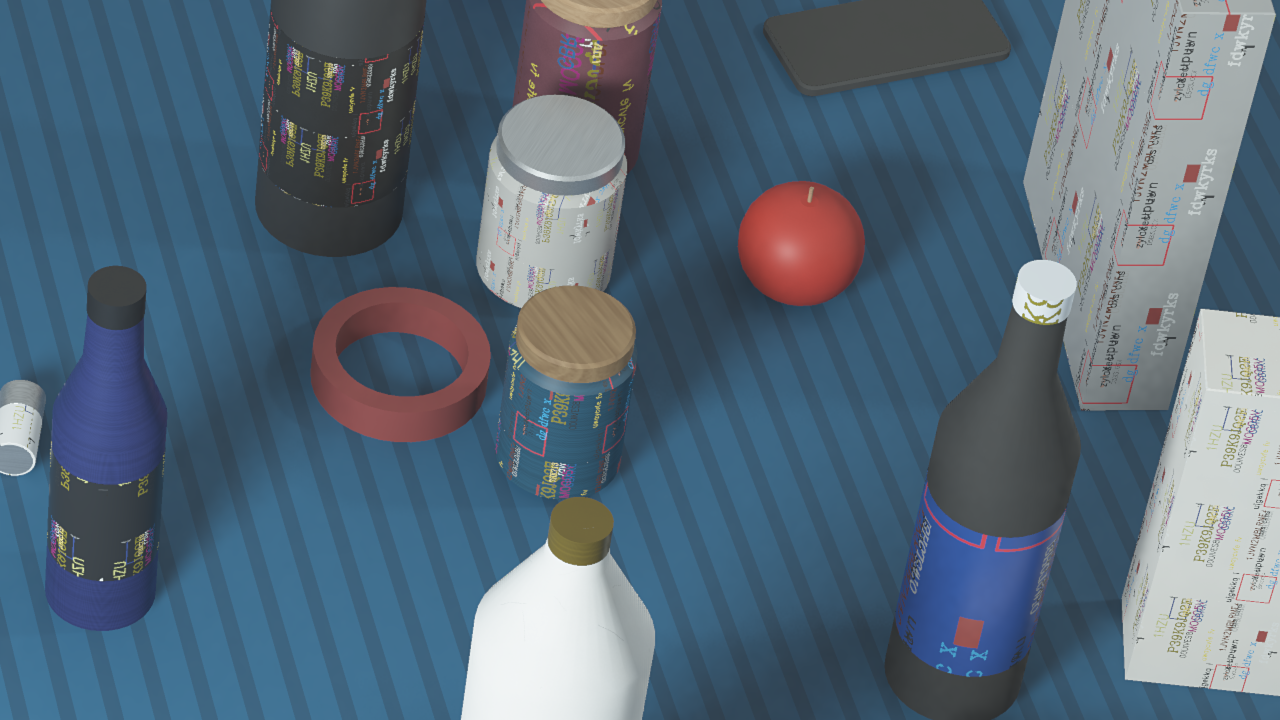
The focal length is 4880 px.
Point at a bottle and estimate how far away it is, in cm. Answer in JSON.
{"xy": [989, 518], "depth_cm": 254.2}
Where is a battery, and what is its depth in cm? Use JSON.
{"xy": [20, 425], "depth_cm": 269.8}
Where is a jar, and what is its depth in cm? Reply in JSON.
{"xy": [551, 198], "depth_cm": 277.9}
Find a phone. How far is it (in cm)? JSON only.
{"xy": [883, 42], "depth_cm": 304.0}
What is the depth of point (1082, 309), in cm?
283.5
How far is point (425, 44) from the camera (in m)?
3.002
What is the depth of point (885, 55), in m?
3.032
